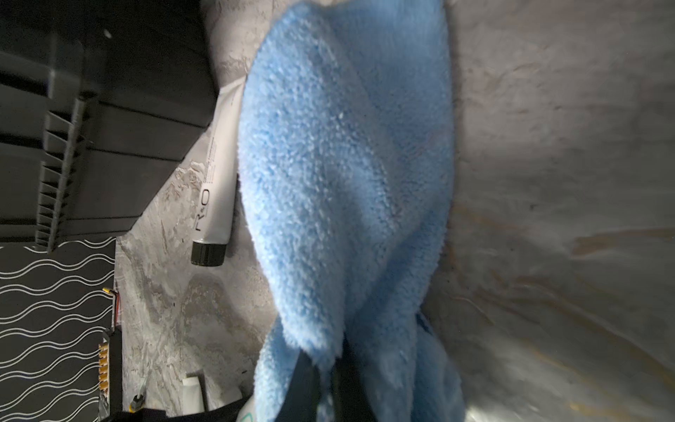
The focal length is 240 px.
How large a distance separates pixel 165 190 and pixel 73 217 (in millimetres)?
140

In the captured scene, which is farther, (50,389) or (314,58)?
(50,389)

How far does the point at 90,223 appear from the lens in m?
0.369

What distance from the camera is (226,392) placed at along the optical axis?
0.726 ft

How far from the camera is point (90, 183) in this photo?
11.03 inches

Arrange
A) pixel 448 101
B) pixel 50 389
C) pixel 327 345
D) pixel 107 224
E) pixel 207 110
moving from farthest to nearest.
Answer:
pixel 50 389 → pixel 107 224 → pixel 207 110 → pixel 448 101 → pixel 327 345

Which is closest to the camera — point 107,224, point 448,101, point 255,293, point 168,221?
point 448,101

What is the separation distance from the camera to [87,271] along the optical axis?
54.9cm

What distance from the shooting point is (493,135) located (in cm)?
9.7

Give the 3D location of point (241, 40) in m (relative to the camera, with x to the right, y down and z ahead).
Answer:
(-0.080, -0.143, 0.216)

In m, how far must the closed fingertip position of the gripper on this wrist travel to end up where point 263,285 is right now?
0.108

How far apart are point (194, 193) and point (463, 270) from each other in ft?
0.917

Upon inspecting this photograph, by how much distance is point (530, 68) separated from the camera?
9.0cm

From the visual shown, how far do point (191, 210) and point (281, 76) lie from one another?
0.252 meters

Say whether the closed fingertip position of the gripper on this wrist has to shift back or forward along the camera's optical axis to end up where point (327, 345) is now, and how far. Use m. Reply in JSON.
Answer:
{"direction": "back", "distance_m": 0.019}

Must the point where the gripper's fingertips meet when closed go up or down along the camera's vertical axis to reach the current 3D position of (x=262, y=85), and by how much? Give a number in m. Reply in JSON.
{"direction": "up", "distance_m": 0.089}

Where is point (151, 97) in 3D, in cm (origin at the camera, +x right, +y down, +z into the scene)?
(-14.9, -8.7, 19.8)

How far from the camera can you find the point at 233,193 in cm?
21.2

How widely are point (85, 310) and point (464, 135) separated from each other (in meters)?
0.812

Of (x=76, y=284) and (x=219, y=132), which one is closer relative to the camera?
(x=219, y=132)

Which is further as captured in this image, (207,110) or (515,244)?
(207,110)

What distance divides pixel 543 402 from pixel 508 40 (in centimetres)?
13.0

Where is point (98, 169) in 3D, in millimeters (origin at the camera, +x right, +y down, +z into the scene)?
(-255, -39, 261)

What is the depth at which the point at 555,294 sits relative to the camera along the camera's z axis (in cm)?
8.6

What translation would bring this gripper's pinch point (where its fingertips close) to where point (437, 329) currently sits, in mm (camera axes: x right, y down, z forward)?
(50, 2, 15)

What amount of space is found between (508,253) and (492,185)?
0.026 m

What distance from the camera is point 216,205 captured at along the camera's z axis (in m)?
0.203
